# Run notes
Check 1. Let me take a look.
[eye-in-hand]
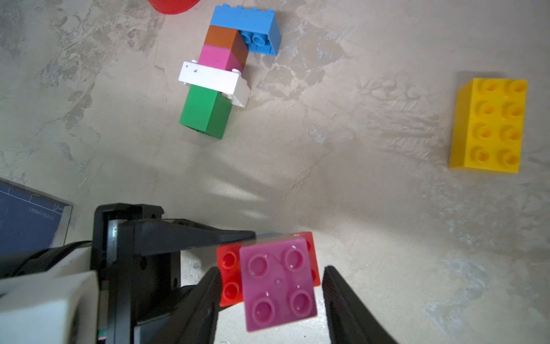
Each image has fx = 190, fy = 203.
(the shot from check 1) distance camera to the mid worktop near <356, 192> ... 17.9 centimetres.
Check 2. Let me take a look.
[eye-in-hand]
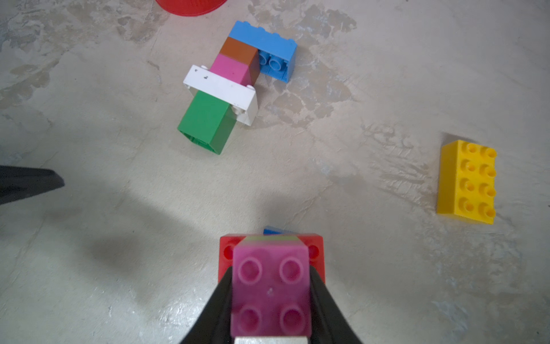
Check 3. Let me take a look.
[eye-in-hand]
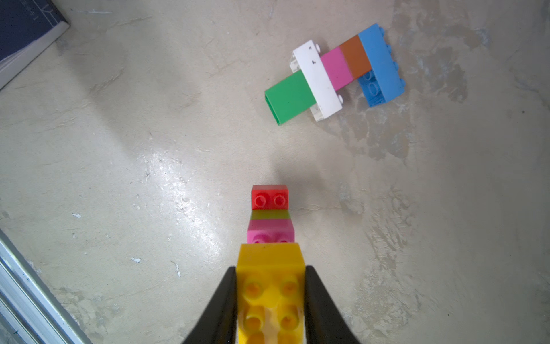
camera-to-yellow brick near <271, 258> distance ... 8.8 centimetres.
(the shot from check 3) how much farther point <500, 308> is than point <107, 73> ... 5.3 centimetres.
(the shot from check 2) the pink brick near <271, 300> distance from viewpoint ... 7.5 centimetres.
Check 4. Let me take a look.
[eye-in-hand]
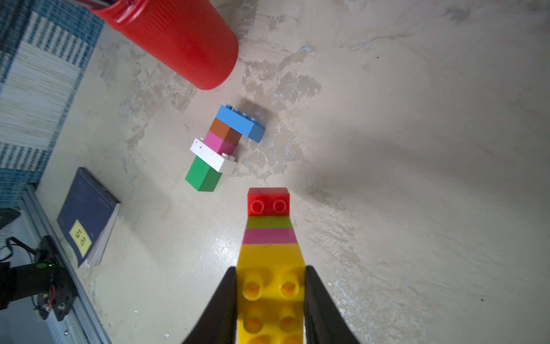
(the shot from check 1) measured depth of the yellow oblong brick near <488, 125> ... 14.2 centimetres.
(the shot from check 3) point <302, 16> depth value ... 20.2 centimetres.
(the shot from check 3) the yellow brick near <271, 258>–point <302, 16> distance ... 22.2 centimetres.
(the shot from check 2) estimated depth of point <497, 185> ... 18.8 centimetres.
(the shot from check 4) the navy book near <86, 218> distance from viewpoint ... 41.4 centimetres.
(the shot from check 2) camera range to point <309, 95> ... 20.9 centimetres.
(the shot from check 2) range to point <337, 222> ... 18.3 centimetres.
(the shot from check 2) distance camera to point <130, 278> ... 17.3 centimetres.
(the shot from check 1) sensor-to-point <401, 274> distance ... 16.7 centimetres.
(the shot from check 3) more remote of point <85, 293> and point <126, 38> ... Point <85, 293>.
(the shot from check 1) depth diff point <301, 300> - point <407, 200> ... -7.9 centimetres.
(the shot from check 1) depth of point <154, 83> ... 24.5 centimetres.
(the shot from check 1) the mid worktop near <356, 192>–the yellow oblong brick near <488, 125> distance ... 10.3 centimetres.
